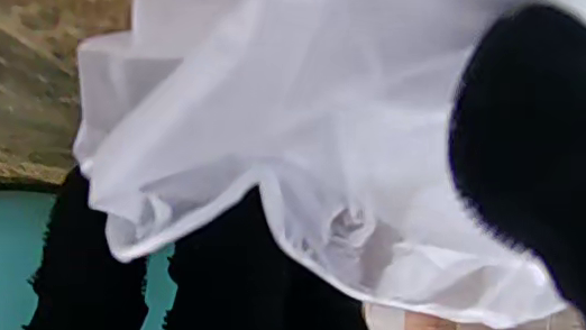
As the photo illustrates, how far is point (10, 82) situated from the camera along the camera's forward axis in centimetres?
11.2

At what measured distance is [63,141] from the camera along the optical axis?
0.142 metres

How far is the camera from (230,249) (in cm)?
10.0

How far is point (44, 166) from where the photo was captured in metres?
0.160

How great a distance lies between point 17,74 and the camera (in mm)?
109

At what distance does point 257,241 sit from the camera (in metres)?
0.102

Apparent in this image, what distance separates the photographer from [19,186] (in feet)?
0.593

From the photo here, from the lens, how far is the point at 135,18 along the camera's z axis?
0.292 feet
